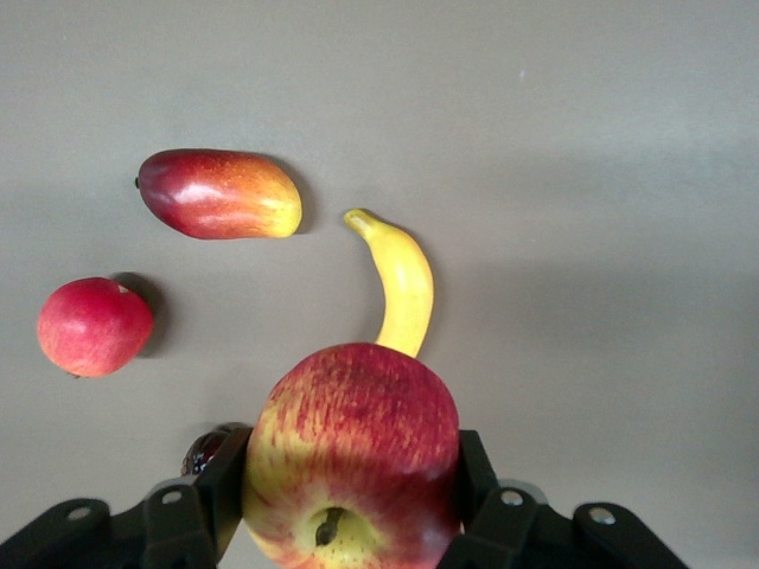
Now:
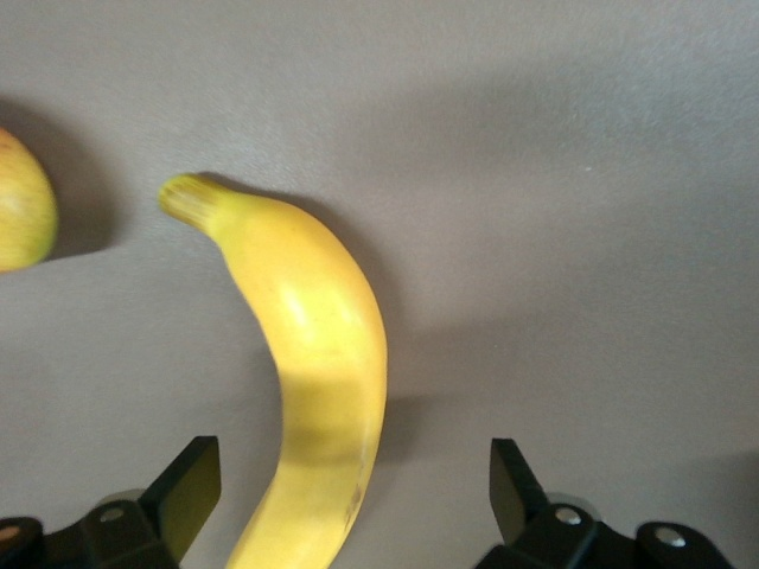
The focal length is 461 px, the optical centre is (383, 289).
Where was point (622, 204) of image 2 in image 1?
[545, 259]
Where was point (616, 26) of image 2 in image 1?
[553, 186]
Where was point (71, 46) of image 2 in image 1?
[320, 144]
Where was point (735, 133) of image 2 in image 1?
[596, 239]
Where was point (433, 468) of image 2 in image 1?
[437, 370]
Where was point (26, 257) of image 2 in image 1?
[289, 233]
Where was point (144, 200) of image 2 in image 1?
[332, 215]
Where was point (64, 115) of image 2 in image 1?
[307, 171]
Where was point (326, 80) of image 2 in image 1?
[429, 181]
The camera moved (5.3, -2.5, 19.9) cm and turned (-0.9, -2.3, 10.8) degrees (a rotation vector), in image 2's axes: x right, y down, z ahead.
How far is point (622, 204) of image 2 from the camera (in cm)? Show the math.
In image 1: (545, 259)
Lens distortion: small
Corrected for the turn = (545, 259) rotated by (0.9, 2.3, -10.8) degrees = (557, 219)
Parallax in x = 557 - 622 = -65 px
Pixels from centre = 557 - 383 = 174 px
Depth = (focal length · move right - pixels from centre · move ahead) / parallax = (461 · 5.3 - 174 · 19.9) / (-65) = (2443.3 - 3462.6) / (-65) = -1019.3 / (-65) = 15.7 cm
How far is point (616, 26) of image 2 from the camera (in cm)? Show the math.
In image 1: (553, 186)
Lens distortion: small
Corrected for the turn = (553, 186) rotated by (0.9, 2.3, -10.8) degrees = (551, 144)
Parallax in y = 144 - 26 = 118 px
Pixels from centre = 144 - 289 = -145 px
Depth = (focal length · move down - pixels from centre · move ahead) / parallax = (461 · (-2.5) - (-145) · 19.9) / 118 = (-1152.5 - (-2885.5)) / 118 = 1733 / 118 = 14.7 cm
